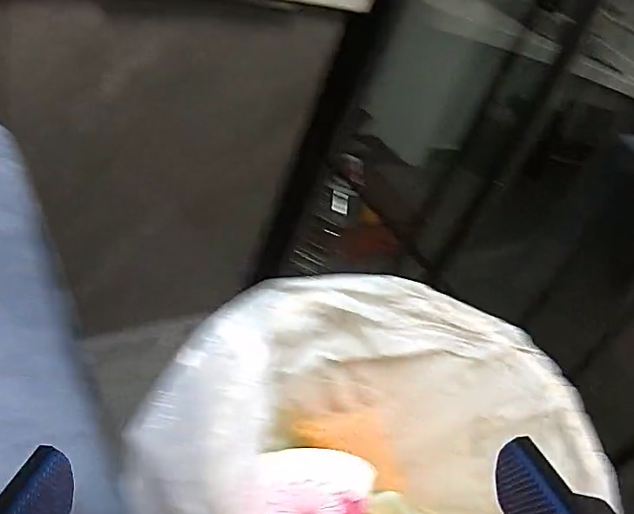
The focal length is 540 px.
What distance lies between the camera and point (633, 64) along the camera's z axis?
1479 mm

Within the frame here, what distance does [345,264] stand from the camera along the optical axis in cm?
107.5

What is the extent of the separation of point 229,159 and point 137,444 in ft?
2.255

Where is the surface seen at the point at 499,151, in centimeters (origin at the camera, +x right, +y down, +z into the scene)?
(24.4, -14.2, 67.9)

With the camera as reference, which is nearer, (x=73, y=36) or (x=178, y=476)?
(x=178, y=476)

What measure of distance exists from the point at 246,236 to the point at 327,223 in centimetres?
17.3

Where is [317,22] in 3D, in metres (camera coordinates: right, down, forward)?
(0.005, -0.363, 0.772)

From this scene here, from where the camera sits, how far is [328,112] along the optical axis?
943 millimetres

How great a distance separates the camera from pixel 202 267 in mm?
1048

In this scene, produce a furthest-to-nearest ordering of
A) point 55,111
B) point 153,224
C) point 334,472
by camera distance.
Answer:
point 153,224, point 55,111, point 334,472

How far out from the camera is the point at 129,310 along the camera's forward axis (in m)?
1.020

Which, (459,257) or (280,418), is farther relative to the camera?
(459,257)

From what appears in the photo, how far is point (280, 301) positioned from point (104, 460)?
13.2cm

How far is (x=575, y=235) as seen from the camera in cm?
65.2

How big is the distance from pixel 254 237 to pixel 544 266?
58.1 centimetres

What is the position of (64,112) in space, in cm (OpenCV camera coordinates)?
(-33.5, -19.9, 64.4)

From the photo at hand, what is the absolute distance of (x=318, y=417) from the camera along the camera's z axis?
398mm

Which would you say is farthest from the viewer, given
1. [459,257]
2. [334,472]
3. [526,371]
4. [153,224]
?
[153,224]

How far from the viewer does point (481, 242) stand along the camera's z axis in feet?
2.505

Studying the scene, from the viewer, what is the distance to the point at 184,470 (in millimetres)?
212

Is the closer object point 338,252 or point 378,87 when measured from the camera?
point 378,87

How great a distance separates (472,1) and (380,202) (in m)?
0.396

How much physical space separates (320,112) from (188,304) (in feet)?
1.606
